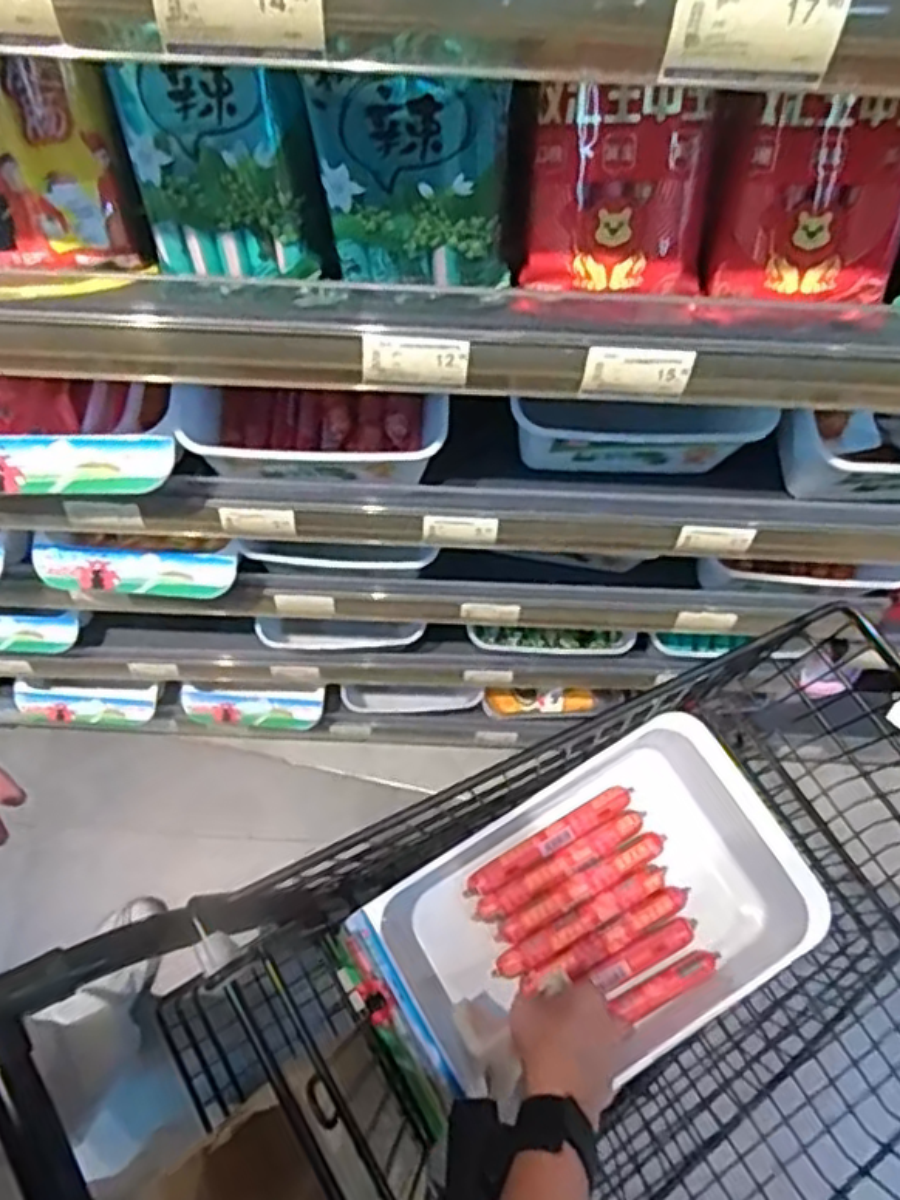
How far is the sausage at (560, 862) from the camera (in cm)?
76.4
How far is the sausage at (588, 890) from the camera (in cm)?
75.5
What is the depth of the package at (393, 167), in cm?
45.6
